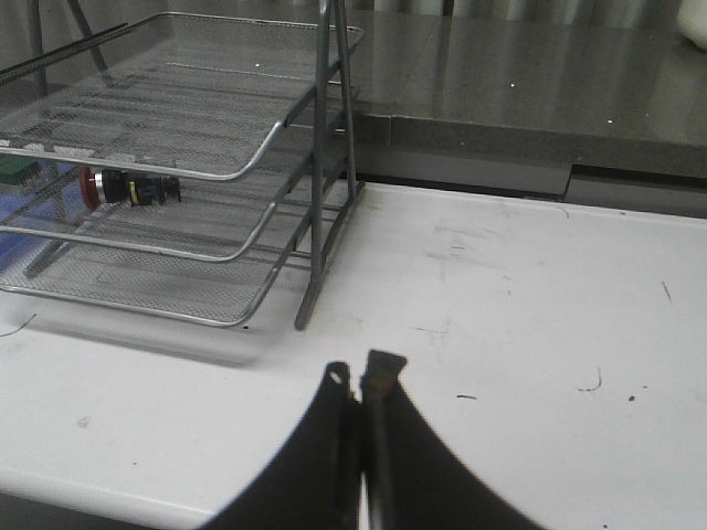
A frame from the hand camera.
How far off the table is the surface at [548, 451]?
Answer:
roughly 0.0 centimetres
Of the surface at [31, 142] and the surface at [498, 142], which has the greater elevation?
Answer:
the surface at [31, 142]
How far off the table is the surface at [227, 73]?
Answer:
roughly 15.6 centimetres
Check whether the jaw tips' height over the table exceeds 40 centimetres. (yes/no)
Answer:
no
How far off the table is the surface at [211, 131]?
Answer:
roughly 15.6 centimetres
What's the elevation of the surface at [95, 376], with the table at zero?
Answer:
roughly 0.0 centimetres
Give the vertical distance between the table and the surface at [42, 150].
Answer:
roughly 15.1 centimetres
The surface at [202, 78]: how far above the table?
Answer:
roughly 15.6 centimetres
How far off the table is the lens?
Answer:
roughly 33.4 centimetres
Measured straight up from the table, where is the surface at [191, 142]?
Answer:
roughly 15.5 centimetres
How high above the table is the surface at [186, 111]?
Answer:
roughly 15.5 centimetres
